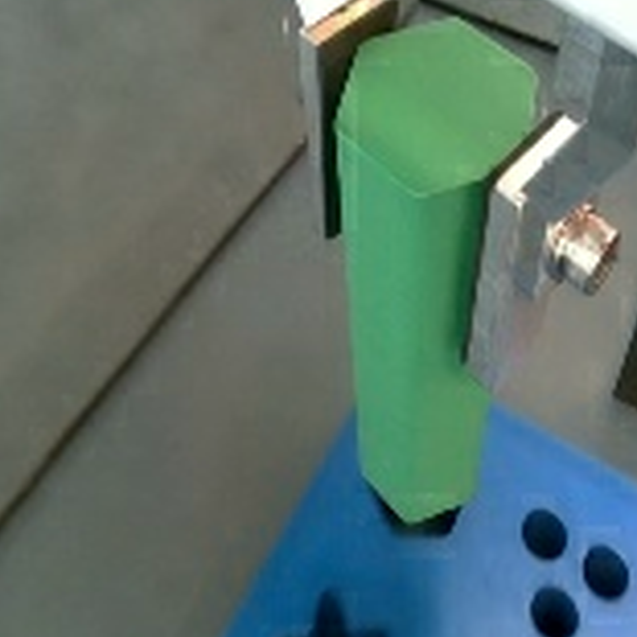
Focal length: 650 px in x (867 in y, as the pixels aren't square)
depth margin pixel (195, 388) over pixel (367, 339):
210 mm
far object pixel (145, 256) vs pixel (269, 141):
pixel (269, 141)
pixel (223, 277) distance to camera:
418 mm
